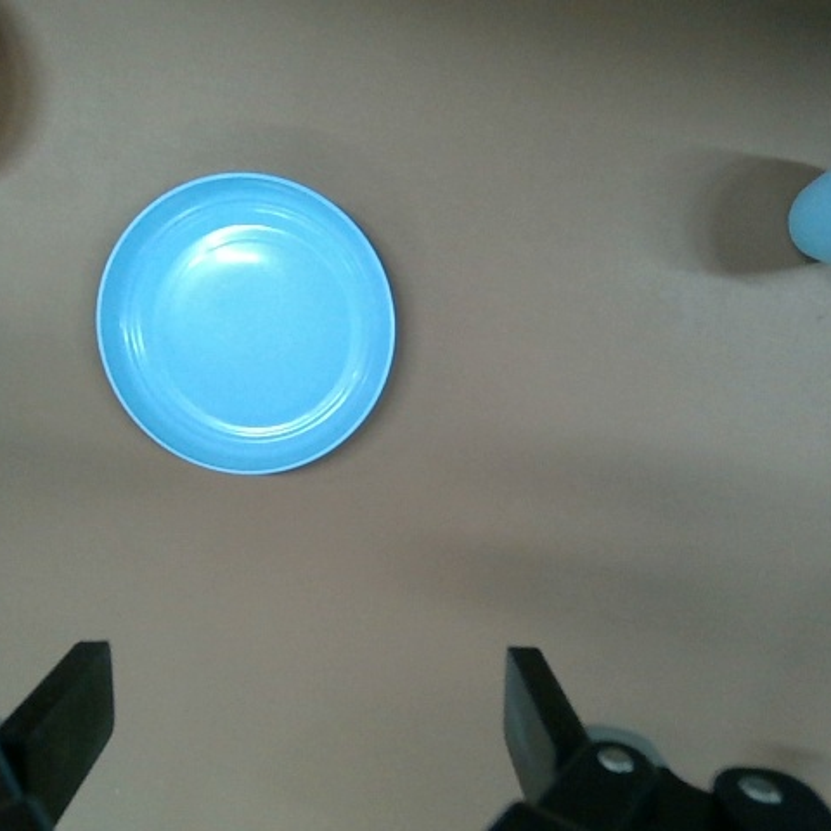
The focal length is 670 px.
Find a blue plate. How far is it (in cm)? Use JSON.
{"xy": [248, 322], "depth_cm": 46.2}
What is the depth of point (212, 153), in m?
0.45
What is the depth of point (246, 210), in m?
0.45
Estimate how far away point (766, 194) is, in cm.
44.1
